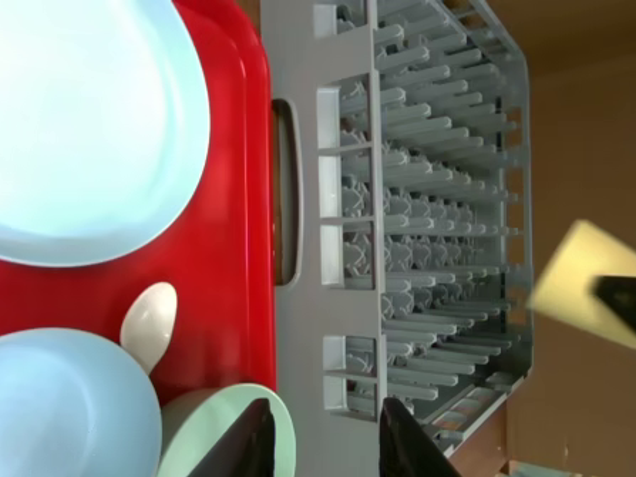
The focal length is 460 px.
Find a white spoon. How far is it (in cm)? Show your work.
Pixel: (148, 325)
Edge pixels: (125, 315), (172, 334)
Span in pixels = sqrt((172 - 125)^2 + (334 - 315)^2) = 51 px
Real span: about 3.1 cm
Depth = focal length * real span / span in pixels = 460 * 3.1 / 51 = 28.0 cm
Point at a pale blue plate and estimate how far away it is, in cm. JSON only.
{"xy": [22, 433], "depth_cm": 22.6}
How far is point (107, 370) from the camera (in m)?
0.234
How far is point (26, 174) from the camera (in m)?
0.229
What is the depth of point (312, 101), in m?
0.349
